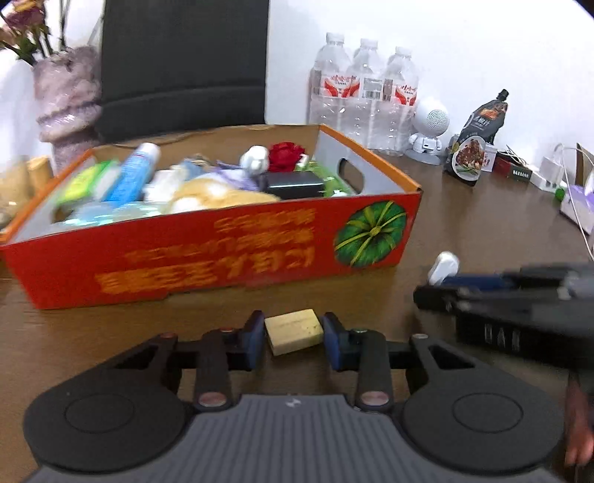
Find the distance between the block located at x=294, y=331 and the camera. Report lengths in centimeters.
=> roughly 15 centimeters
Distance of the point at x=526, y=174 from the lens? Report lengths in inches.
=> roughly 20 inches
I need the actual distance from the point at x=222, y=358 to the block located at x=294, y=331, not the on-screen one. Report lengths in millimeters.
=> roughly 72 millimeters
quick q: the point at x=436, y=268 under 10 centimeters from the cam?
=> nope
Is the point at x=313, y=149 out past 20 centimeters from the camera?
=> yep
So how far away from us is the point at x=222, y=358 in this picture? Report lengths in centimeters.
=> roughly 8 centimeters
